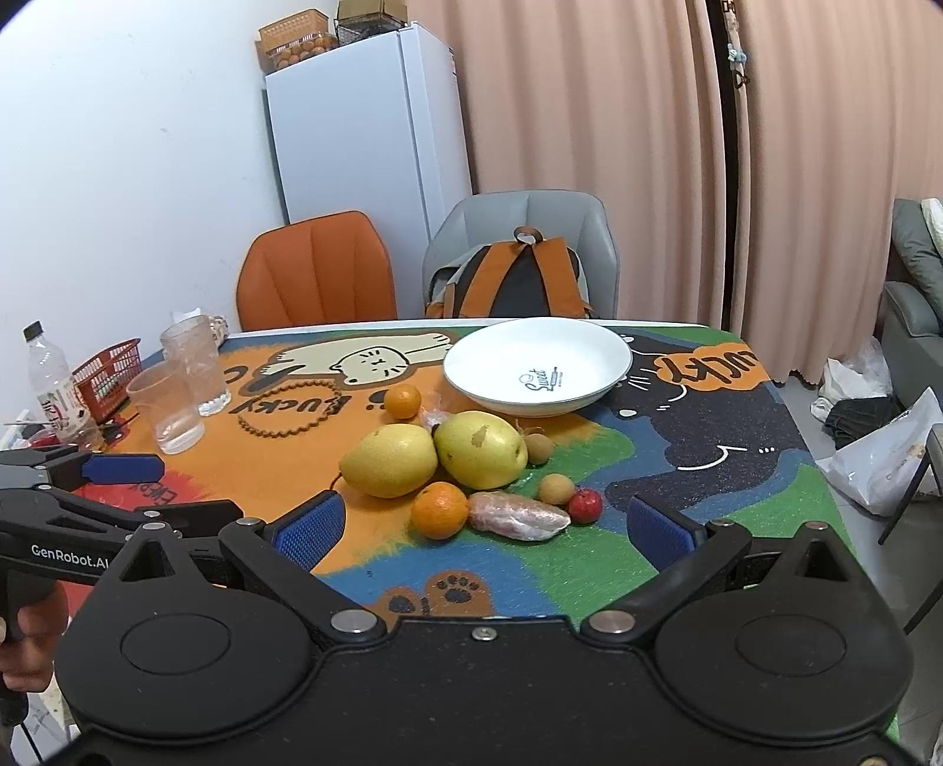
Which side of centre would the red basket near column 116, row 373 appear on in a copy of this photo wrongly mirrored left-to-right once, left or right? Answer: right
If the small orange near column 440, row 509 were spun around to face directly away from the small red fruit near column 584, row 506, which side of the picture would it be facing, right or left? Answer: left
